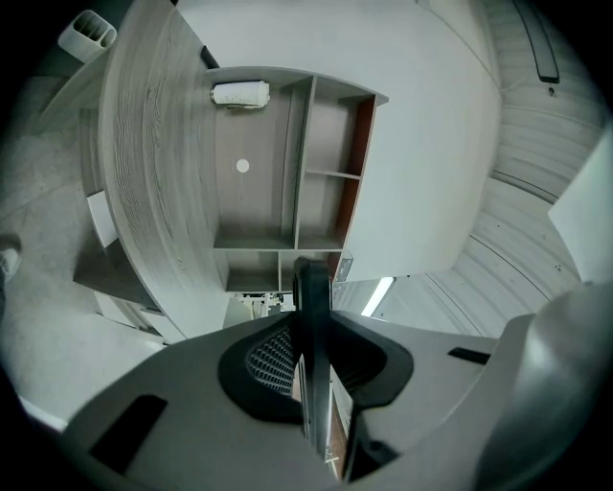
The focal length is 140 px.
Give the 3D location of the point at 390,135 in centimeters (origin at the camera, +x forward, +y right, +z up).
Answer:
(51.3, 37.5, 49.2)

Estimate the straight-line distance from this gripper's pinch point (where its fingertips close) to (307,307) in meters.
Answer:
0.027

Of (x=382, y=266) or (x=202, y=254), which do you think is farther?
(x=382, y=266)

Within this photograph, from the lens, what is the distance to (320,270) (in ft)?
0.308

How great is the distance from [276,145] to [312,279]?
577 millimetres

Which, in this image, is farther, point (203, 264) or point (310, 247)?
point (310, 247)

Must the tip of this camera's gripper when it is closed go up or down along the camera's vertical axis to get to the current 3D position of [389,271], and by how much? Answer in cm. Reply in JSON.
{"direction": "down", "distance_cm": 15.5}

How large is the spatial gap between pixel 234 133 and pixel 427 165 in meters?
0.956

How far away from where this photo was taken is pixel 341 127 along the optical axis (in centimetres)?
48.2

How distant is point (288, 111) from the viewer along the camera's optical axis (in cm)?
42.4

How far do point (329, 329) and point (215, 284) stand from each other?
65.3 centimetres

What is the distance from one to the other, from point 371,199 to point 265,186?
1.641ft

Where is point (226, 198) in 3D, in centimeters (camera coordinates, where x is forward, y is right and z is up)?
(55.4, -34.4, 19.2)

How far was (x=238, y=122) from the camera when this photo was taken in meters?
0.410

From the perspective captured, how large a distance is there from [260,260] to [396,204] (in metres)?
0.797

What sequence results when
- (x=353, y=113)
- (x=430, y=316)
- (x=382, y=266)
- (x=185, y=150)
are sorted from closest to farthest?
(x=185, y=150)
(x=353, y=113)
(x=382, y=266)
(x=430, y=316)

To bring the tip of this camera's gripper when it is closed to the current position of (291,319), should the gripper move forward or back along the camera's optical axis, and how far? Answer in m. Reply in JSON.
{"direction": "back", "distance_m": 0.024}

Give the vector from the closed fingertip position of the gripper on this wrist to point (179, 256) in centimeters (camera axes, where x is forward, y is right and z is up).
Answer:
(20.8, -35.6, 2.0)

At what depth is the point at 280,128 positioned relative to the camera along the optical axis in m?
0.453

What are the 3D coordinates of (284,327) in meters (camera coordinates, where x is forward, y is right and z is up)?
(0.078, -0.013, -0.049)

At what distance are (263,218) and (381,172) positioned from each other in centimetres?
59.3

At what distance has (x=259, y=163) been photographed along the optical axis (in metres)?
0.511

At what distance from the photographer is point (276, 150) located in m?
0.496

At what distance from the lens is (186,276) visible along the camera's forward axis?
34.9cm

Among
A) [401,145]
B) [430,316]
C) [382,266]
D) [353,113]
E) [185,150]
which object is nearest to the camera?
[185,150]

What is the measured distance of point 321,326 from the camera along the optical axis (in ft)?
0.280

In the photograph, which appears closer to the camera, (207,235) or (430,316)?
(207,235)
